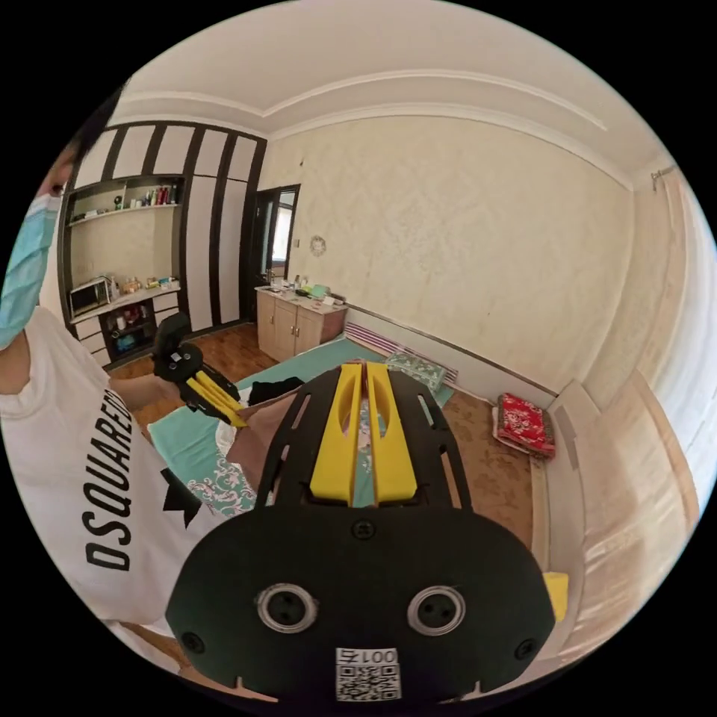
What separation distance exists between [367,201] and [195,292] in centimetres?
289.6

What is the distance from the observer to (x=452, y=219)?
1.61 metres

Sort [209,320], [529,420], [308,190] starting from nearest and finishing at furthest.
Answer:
1. [529,420]
2. [308,190]
3. [209,320]

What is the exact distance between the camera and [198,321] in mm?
2909

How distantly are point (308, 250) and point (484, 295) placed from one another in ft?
7.37

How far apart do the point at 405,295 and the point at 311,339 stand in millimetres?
1195

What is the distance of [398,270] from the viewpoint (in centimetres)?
209.0

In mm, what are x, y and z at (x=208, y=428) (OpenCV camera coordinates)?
(-949, 376, 1064)

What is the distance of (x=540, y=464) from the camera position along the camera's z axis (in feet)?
4.23

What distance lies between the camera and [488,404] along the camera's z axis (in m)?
1.96

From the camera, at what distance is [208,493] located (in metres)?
0.75

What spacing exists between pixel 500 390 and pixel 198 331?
4538 millimetres

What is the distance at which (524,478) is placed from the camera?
1.18 metres

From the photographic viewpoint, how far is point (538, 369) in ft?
5.46

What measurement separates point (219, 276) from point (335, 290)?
2.11m

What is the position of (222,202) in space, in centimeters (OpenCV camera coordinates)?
(-213.5, -251.1, 219.5)

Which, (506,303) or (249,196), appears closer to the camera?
(506,303)

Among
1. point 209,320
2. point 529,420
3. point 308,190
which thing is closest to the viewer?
point 529,420

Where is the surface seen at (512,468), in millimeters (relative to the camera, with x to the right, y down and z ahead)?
(1168, 782, 1264)

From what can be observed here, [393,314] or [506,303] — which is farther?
[393,314]

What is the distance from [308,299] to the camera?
8.162 ft

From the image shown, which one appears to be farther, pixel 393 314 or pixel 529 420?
pixel 393 314

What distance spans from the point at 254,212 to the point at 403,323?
3.08 metres
